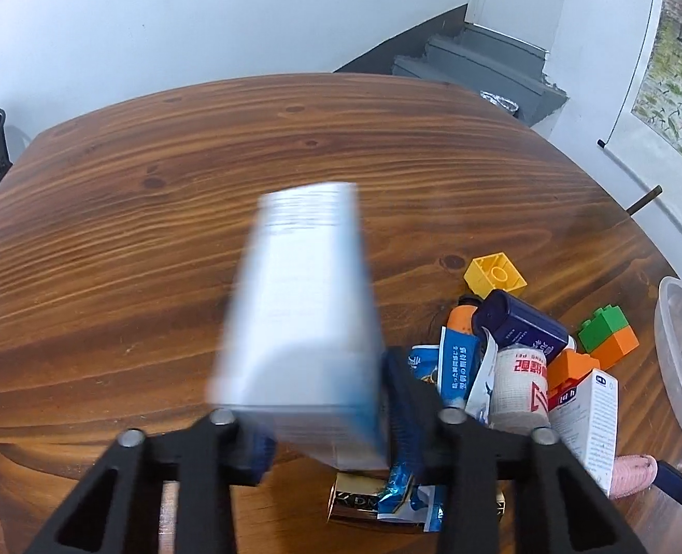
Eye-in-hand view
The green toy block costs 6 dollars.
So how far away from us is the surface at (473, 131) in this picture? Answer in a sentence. The surface at (473, 131) sits 43.2 centimetres from the camera.
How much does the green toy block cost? The green toy block costs 6 dollars.
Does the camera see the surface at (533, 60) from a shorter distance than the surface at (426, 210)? no
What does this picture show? A gripper holds a blurry white and blue box over a brown wooden table, with toy blocks and assorted packages piled on the right.
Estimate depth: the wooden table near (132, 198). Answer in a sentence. The picture puts the wooden table near (132, 198) at a depth of 25.3 centimetres.
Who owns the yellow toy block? The photo doesn't show who owns the yellow toy block.
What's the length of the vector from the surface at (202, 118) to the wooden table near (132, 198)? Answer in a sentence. A string stretched from the surface at (202, 118) to the wooden table near (132, 198) would measure 19.1 centimetres.
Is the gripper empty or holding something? Holding something
